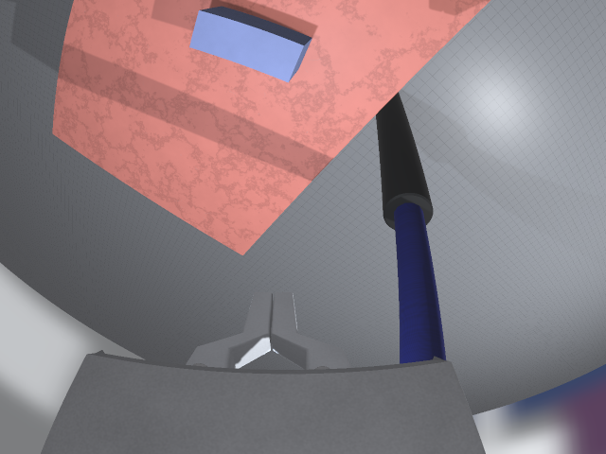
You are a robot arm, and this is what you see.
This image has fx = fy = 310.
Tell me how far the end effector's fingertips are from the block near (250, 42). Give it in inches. roughly 12.5 inches
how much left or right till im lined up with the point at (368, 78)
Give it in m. 0.111 metres right
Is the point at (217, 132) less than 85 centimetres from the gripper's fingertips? yes
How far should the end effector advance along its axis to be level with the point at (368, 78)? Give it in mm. roughly 345 millimetres
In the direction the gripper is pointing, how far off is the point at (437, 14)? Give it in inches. roughly 12.0 inches
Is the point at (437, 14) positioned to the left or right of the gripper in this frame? right
